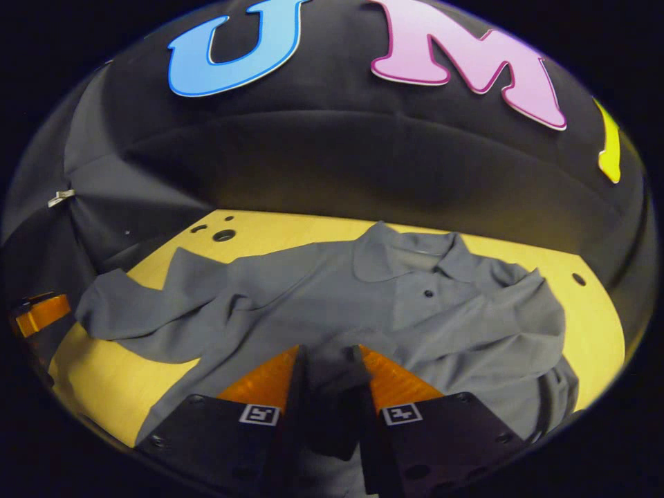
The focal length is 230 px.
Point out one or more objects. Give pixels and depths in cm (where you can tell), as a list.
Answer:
- shirt [437,319]: 22.8 cm
- sleeve [334,366]

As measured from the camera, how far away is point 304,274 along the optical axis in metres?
0.325

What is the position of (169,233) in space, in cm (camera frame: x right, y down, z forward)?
(-42.5, -5.0, 46.8)

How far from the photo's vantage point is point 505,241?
15.66 inches

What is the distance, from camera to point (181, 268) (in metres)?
0.234

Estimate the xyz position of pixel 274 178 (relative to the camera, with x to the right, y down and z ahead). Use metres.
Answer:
(-0.113, -0.158, 0.408)

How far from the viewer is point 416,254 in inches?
13.93

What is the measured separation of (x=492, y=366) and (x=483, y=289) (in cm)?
14.8

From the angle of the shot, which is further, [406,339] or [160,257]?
[160,257]

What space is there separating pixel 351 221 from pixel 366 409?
0.414 m

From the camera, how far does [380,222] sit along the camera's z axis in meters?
0.414

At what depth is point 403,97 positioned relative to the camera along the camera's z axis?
0.244 meters

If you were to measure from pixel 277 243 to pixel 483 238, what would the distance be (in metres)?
0.432

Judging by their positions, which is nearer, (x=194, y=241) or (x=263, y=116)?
(x=263, y=116)

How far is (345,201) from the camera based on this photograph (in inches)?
16.80

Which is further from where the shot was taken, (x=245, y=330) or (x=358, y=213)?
(x=358, y=213)

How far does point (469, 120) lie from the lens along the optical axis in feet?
0.793

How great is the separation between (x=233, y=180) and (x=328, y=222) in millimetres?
230
